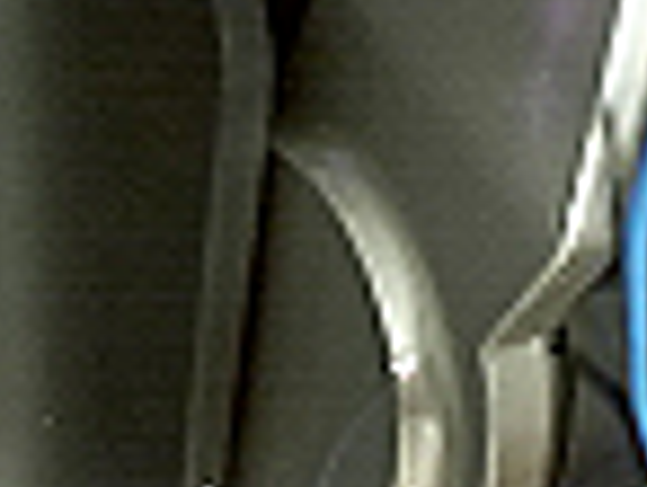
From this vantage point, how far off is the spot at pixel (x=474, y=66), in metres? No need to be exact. Approx. 0.13 m.
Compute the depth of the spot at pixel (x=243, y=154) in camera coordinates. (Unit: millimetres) Approx. 151 mm.
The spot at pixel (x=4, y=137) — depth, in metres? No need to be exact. Approx. 0.16 m.
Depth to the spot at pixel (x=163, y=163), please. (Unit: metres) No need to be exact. Approx. 0.16 m.
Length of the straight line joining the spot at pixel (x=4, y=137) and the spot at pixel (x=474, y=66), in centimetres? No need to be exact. Approx. 9 cm.
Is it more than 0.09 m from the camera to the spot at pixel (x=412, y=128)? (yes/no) Yes.
